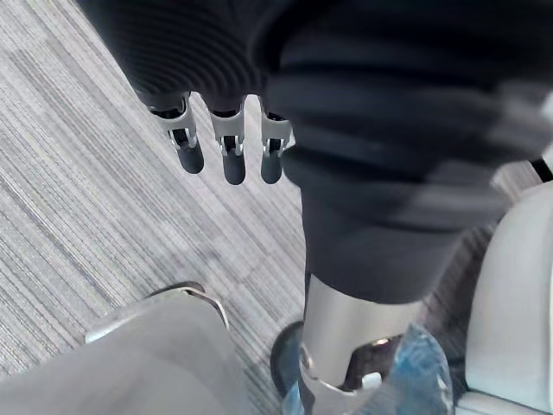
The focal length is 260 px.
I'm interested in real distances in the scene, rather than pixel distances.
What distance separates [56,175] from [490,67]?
1.951 feet

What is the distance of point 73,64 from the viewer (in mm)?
495

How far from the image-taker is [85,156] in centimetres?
47.4

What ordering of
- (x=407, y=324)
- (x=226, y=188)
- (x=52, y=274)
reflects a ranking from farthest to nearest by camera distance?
(x=226, y=188), (x=52, y=274), (x=407, y=324)

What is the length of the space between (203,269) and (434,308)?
0.635 metres

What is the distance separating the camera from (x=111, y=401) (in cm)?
15.2

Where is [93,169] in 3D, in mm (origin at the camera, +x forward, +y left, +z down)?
(476, 346, -84)

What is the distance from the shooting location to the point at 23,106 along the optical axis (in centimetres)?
45.1

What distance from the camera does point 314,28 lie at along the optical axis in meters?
0.053

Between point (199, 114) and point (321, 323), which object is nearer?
point (321, 323)

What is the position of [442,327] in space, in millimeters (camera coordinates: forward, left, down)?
(725, -441, 308)

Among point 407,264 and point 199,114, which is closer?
point 407,264

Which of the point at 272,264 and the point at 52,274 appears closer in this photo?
the point at 52,274

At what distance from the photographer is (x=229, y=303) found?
0.517m

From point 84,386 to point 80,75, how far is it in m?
0.568

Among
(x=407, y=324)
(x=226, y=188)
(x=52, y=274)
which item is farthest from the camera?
(x=226, y=188)

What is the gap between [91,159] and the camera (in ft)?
1.564

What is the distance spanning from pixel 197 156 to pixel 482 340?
2.389ft

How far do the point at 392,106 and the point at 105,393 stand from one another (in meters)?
0.210

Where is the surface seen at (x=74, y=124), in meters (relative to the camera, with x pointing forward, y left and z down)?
(0.477, 0.382, -0.167)

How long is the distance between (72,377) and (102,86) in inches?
21.24

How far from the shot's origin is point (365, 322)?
70mm

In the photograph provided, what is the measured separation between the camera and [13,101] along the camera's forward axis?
1.464ft
